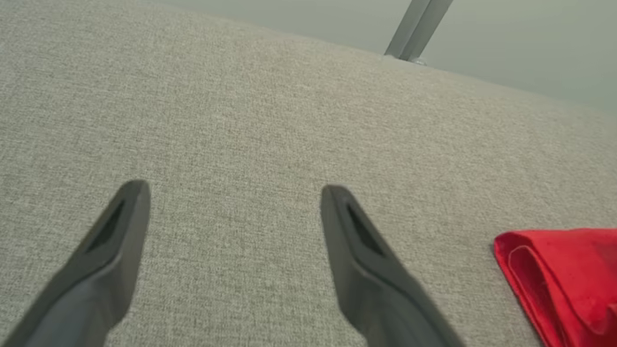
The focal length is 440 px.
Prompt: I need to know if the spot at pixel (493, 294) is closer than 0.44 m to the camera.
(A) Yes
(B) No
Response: (A) Yes

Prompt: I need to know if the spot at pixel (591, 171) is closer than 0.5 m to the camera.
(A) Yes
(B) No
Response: (A) Yes

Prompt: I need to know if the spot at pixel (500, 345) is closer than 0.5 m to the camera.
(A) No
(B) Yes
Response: (B) Yes

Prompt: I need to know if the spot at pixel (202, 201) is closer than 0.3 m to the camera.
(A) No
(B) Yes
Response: (B) Yes

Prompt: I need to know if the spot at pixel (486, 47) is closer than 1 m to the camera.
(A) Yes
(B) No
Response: (A) Yes

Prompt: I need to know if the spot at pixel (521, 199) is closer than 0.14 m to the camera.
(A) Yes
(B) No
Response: (B) No

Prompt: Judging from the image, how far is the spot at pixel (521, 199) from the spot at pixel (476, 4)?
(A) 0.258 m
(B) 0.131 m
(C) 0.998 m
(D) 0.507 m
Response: (D) 0.507 m

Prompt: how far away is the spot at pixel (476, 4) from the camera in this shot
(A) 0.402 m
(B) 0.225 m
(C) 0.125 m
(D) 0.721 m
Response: (D) 0.721 m

